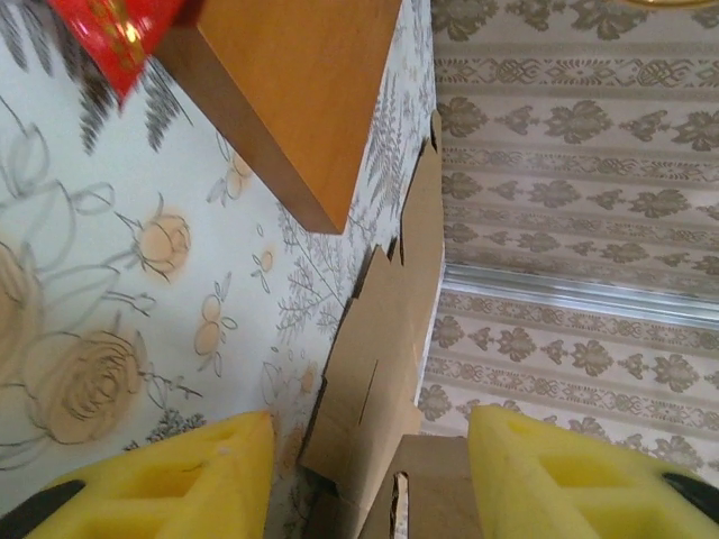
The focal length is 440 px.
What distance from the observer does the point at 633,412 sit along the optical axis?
75.0 centimetres

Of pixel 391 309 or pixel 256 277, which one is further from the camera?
pixel 391 309

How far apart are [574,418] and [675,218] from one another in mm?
375

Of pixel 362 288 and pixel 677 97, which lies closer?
pixel 362 288

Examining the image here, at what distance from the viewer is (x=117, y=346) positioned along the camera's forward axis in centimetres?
10.8

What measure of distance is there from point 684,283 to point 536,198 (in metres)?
0.347

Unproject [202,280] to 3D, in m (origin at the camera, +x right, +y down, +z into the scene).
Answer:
(-0.051, 0.003, 0.138)

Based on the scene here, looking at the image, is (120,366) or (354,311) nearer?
(120,366)

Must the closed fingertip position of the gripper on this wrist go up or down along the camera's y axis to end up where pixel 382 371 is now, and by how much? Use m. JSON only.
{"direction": "down", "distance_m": 0.060}

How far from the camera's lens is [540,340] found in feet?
2.735

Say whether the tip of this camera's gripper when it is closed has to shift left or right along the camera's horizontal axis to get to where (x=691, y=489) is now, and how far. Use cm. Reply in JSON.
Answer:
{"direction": "right", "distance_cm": 4.3}

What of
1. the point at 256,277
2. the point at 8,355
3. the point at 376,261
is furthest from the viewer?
the point at 376,261

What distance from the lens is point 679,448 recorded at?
0.714m

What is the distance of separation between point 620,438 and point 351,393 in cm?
64.3

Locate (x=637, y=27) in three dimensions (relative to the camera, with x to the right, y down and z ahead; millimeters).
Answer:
(244, -216, 385)

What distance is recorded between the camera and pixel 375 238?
0.331 m

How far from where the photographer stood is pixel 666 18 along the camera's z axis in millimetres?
374

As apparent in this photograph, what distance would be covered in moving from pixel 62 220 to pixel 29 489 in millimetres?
57

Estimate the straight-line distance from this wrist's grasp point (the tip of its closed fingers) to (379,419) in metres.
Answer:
0.359

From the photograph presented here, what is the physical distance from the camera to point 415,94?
38.7cm

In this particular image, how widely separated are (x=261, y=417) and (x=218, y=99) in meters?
0.083

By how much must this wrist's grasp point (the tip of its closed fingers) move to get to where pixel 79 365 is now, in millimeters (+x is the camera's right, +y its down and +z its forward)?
(-66, -13, 5)

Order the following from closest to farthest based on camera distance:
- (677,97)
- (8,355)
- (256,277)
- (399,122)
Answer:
1. (8,355)
2. (256,277)
3. (399,122)
4. (677,97)

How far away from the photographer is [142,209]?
0.110m

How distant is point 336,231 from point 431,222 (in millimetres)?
404

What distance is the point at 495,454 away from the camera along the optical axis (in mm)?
76

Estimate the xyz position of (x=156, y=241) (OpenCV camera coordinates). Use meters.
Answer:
(-0.055, -0.008, 0.116)
